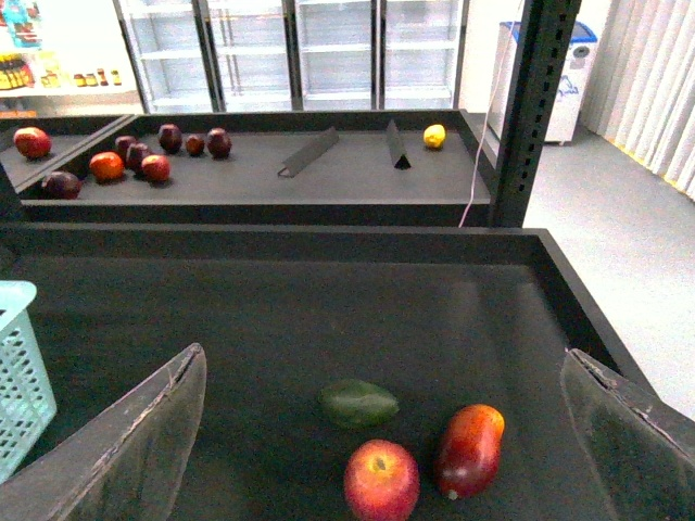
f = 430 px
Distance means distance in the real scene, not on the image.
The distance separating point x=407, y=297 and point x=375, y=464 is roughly 0.36m.
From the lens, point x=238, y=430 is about 0.54m away.
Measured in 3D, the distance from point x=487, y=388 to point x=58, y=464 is 0.60m.
